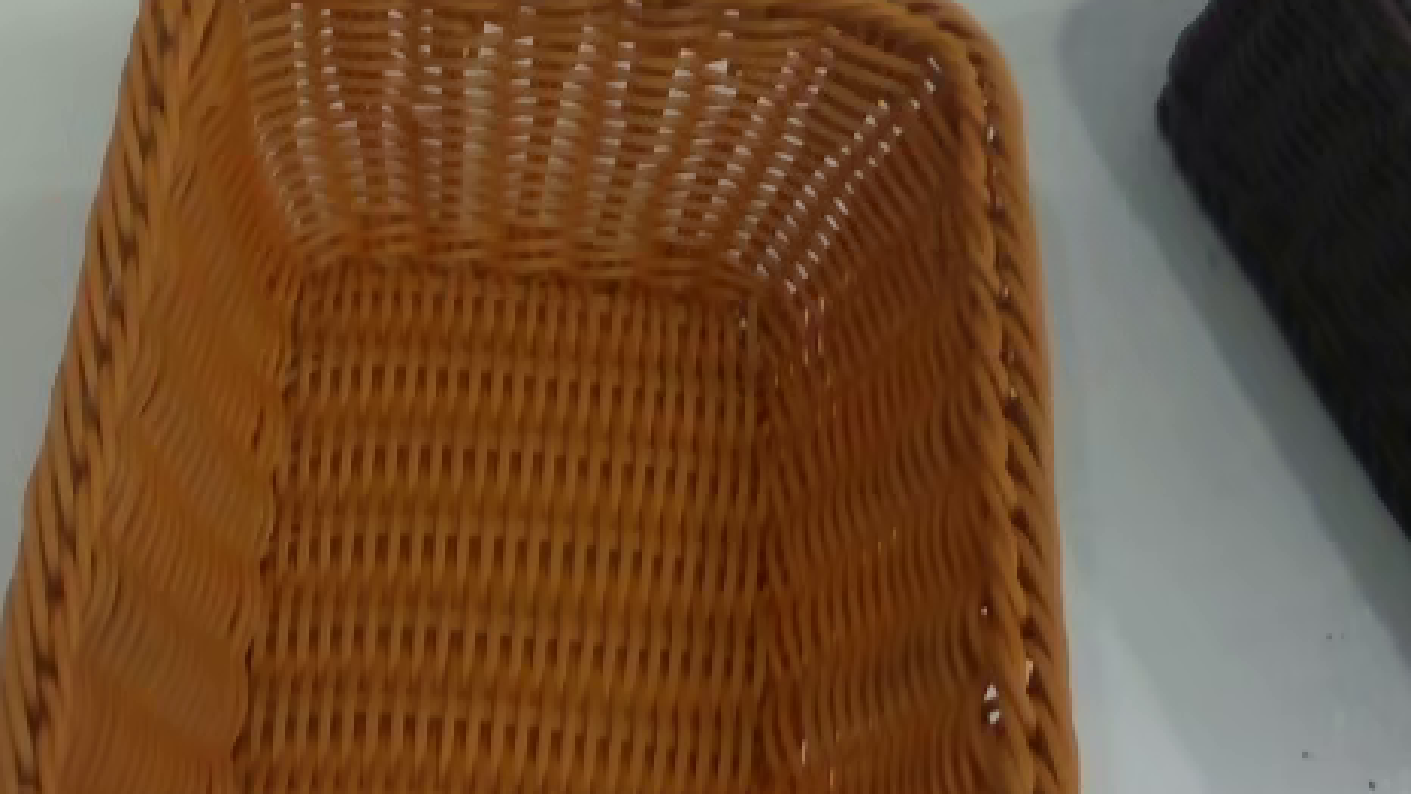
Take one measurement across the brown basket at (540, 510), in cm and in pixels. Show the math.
Physical size ≈ 20.2 cm
Opposite edges: (17, 580), (1056, 589)
Size in the image = √((1056 − 17)² + (589 − 580)²) = 1039 px
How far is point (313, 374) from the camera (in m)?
0.46
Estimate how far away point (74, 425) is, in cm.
36.6
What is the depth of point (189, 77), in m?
0.41
